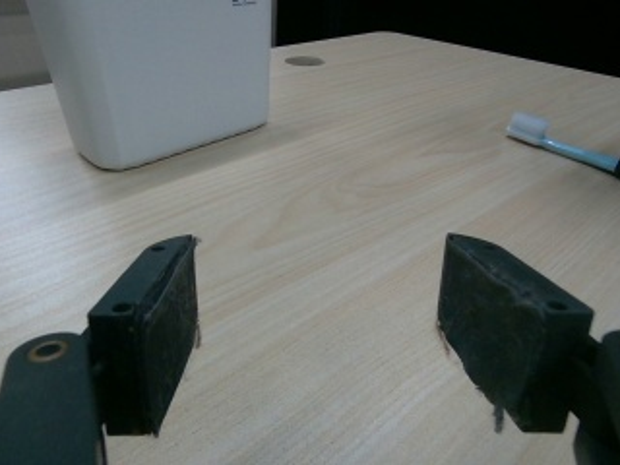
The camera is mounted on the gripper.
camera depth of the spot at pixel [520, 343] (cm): 7.4
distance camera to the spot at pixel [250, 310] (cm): 17.3
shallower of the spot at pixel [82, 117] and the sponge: no sponge in this image
